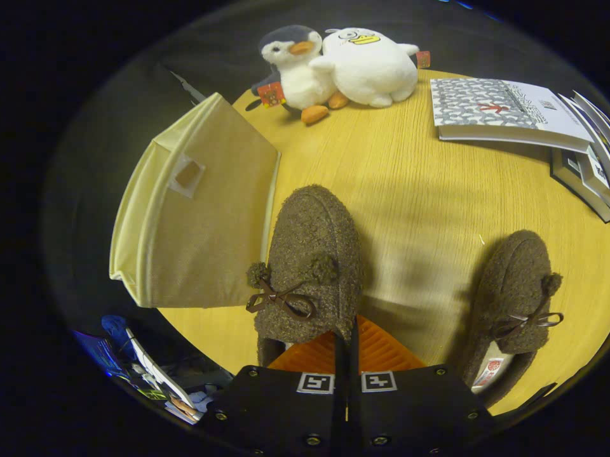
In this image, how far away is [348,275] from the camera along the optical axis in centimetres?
12.3

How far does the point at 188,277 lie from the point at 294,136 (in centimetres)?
30.2

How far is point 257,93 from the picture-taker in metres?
0.265

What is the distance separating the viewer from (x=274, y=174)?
30.9cm

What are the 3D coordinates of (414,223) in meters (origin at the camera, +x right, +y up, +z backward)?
(0.122, 0.007, -0.210)

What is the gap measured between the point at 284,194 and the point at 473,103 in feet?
1.033

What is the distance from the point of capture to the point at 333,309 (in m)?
0.112

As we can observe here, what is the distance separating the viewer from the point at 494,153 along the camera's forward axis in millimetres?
178

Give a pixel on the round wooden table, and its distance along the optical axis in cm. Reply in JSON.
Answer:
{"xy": [404, 184], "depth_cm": 22.8}

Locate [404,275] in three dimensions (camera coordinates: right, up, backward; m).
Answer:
(0.106, -0.058, -0.201)

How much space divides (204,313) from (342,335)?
12.25 inches

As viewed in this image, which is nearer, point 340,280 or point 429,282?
point 340,280

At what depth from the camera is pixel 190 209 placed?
0.572 feet

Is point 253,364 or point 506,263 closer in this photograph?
point 506,263

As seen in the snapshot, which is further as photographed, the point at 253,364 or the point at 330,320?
the point at 253,364

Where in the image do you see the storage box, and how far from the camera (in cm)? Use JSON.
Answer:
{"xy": [201, 203], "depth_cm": 18.6}

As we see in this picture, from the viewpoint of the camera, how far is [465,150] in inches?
7.84

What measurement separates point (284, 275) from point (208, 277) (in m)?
0.100

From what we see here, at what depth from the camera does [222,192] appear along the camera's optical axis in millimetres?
214
